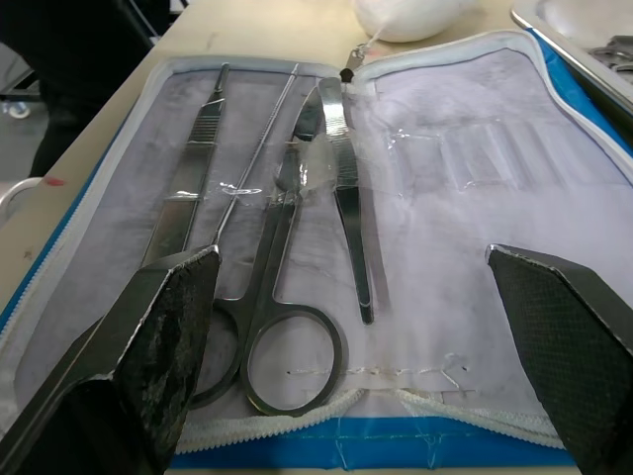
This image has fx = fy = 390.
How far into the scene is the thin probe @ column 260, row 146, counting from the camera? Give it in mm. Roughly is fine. 139 millimetres
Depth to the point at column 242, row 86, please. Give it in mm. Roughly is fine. 169 millimetres
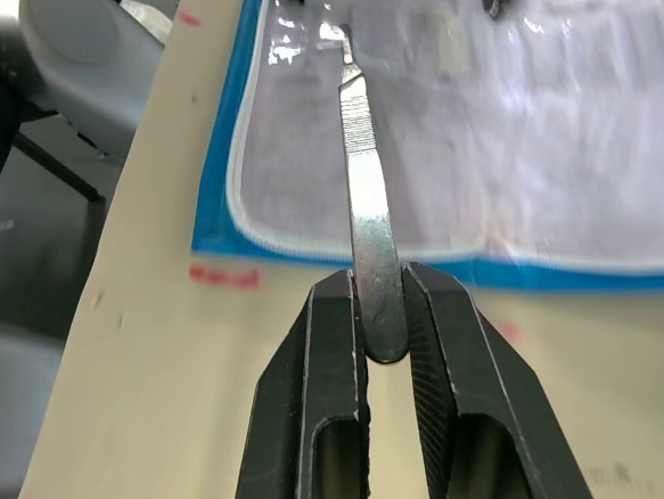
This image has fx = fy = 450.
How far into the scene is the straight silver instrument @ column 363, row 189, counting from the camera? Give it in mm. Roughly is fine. 119 millimetres
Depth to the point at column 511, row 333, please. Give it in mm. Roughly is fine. 141 millimetres
